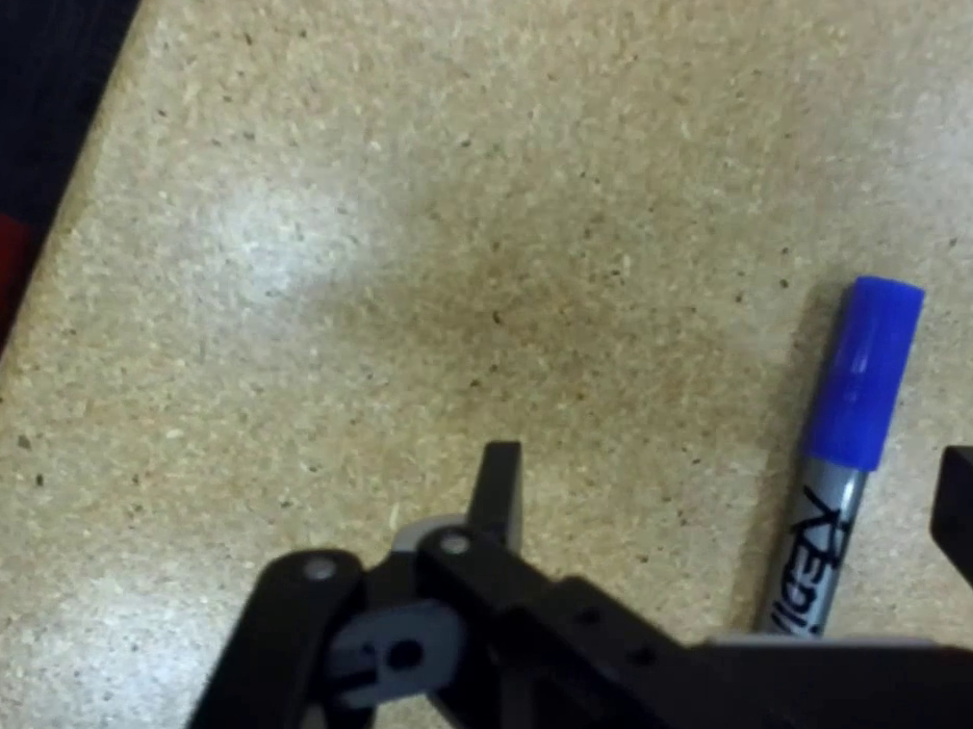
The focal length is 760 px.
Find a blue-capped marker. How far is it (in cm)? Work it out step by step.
Pixel: (856, 393)
Opposite edges: (803, 448), (875, 468)
Span in the image = √((875 − 803)² + (468 − 448)²) = 75 px
Actual span ≈ 1.7 cm
Distance from the camera = focal length × actual span ÷ span in the image = 760 × 1.7 ÷ 75 = 17.2 cm
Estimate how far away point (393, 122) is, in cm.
17.4
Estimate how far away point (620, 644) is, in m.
0.087
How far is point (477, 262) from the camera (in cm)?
18.0
